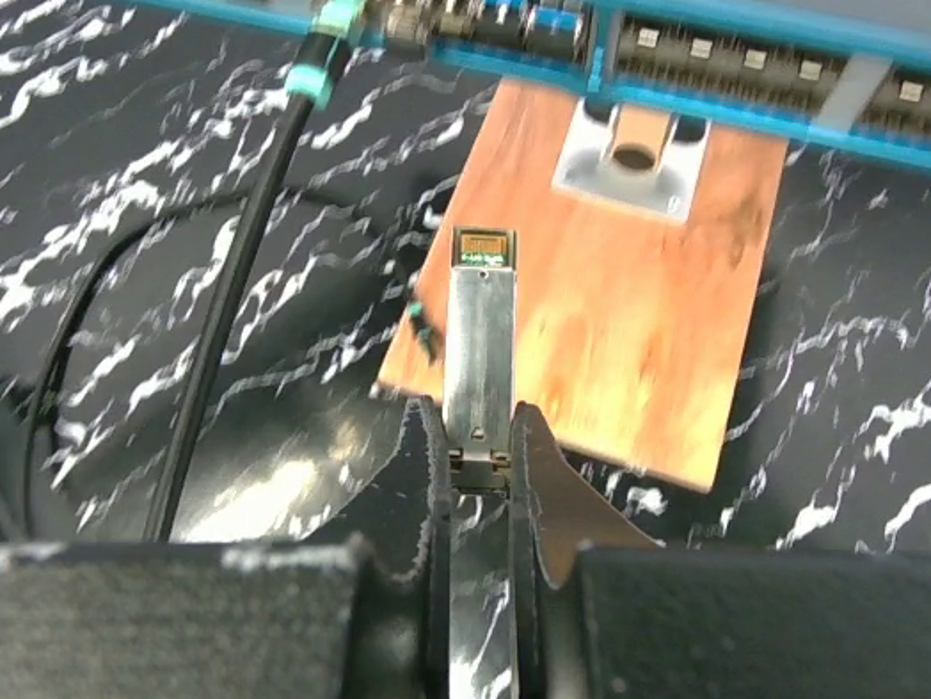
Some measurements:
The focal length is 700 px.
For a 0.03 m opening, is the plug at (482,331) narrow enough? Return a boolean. true
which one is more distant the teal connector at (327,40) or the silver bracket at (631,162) the silver bracket
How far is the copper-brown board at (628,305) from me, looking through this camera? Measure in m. 0.469 m
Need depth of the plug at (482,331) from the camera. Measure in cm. 13.6 cm
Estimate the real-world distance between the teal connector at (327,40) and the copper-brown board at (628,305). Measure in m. 0.313 m
